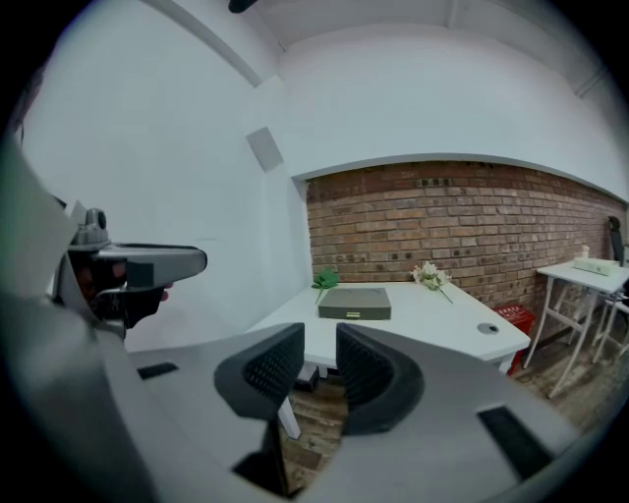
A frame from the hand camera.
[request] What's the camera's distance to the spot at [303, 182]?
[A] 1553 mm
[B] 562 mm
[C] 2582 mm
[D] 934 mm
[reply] [D]
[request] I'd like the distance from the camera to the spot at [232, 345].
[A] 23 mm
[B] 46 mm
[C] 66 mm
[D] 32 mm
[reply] [C]
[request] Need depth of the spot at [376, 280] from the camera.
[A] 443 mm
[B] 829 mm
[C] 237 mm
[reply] [B]
